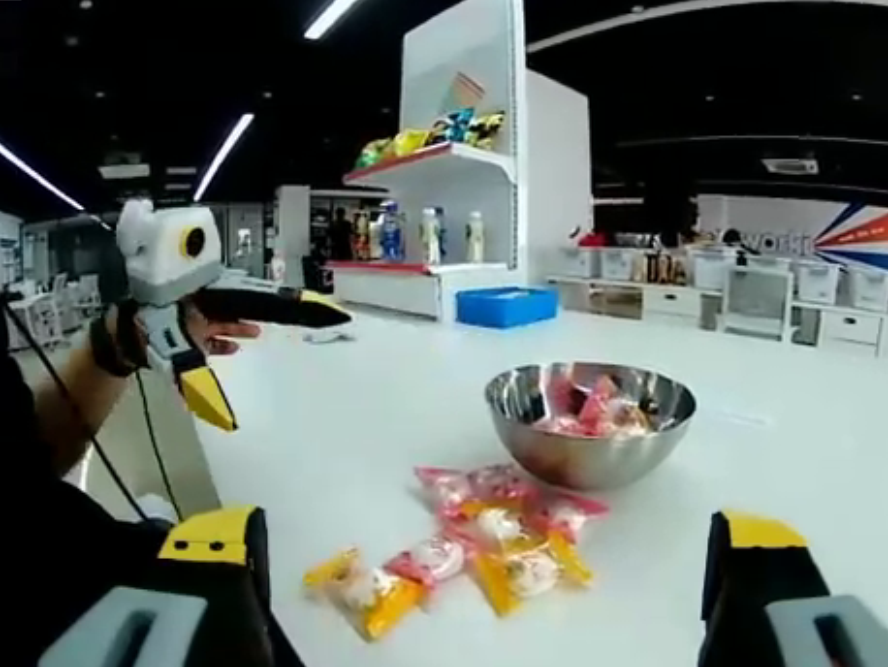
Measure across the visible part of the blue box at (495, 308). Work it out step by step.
True span ~ 31.3 cm
Edge pixels: (456, 308), (557, 308)
Apparent span = 557 - 456 = 101 px
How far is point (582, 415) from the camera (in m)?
0.403
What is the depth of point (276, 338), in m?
0.997
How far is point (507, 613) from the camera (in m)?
0.211
